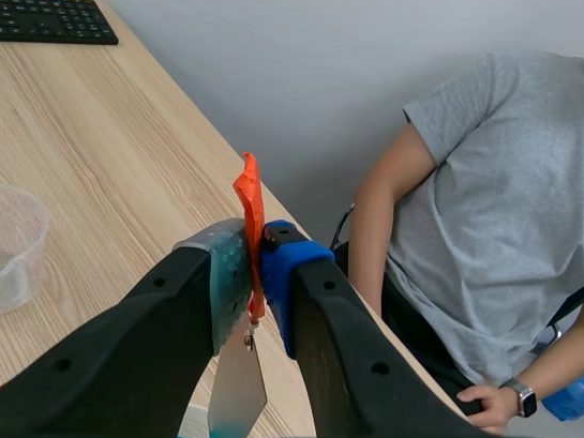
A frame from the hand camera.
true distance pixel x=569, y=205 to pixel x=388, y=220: 303 millimeters
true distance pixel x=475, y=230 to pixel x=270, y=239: 700 millimeters
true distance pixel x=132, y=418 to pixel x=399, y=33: 897 millimeters
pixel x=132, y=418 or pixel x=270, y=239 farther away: pixel x=270, y=239
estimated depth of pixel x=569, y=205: 694 millimeters
